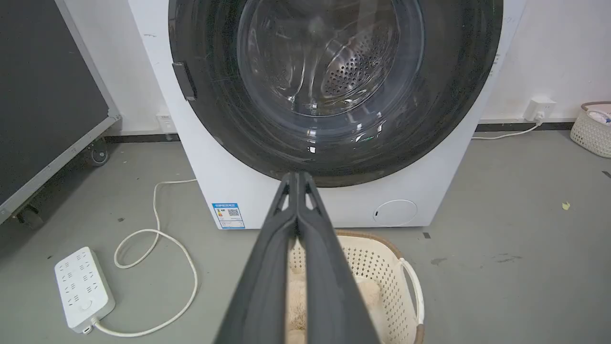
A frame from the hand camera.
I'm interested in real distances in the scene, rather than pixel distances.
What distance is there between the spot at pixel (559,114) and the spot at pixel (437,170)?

Approx. 102.2cm

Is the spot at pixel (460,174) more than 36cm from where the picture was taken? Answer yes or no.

Yes

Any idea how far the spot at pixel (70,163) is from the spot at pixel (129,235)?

Approx. 65.6cm

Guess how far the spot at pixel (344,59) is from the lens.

Approx. 42.2cm

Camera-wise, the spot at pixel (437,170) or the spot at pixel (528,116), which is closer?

The spot at pixel (437,170)

